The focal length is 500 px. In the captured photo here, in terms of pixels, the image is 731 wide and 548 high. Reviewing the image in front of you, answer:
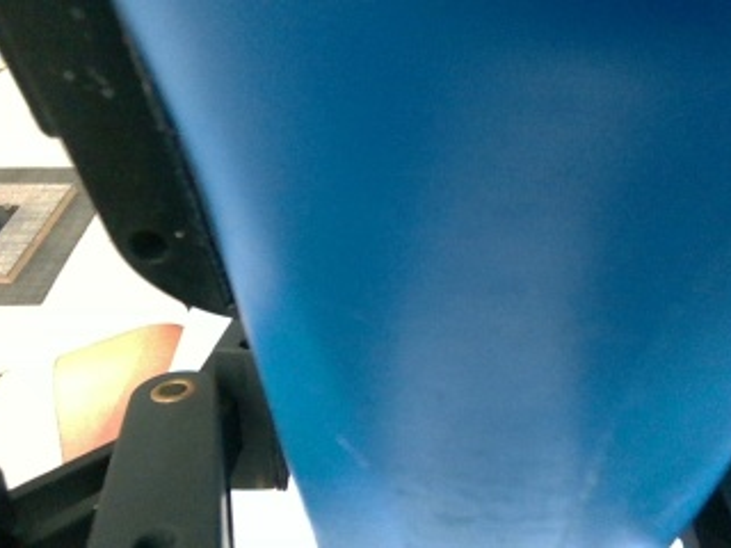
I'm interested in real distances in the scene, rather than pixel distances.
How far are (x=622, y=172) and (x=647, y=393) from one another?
0.073 feet

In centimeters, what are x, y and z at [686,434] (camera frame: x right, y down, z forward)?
(3.5, 1.8, 5.3)

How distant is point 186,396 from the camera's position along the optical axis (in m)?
0.078

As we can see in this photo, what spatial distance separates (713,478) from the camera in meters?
0.061

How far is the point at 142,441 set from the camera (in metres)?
0.069

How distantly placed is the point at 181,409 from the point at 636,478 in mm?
62

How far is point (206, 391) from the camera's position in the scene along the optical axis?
7.9cm

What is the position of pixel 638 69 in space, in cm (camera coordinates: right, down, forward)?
(2.3, -1.7, 4.1)

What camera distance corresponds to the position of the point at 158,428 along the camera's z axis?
0.235 feet

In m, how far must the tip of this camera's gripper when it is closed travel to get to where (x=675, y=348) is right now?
0.069

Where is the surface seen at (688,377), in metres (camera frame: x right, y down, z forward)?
(0.032, 0.010, 0.048)

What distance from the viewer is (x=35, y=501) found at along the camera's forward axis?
0.231 feet

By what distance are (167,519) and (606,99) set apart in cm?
6.5

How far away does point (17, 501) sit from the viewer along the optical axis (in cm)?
6.9

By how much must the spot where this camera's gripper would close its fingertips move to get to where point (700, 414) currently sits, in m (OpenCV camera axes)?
(0.023, 0.006, -0.061)

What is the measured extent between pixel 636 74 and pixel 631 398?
3.1 cm

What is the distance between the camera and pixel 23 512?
0.227 feet

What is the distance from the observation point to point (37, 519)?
70 millimetres
